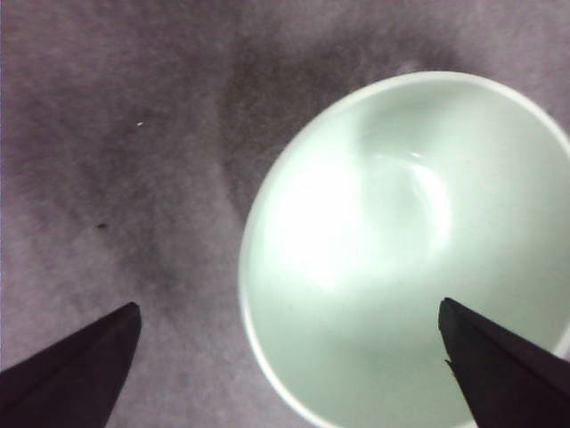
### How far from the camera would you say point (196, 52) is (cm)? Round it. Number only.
17

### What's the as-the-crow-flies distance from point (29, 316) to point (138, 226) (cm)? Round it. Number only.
6

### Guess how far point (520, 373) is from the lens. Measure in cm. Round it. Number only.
8

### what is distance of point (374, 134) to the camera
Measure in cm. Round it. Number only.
18

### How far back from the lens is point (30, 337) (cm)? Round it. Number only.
18

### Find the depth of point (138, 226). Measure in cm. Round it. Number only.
18

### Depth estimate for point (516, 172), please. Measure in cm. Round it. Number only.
17

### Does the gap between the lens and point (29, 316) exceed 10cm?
Yes

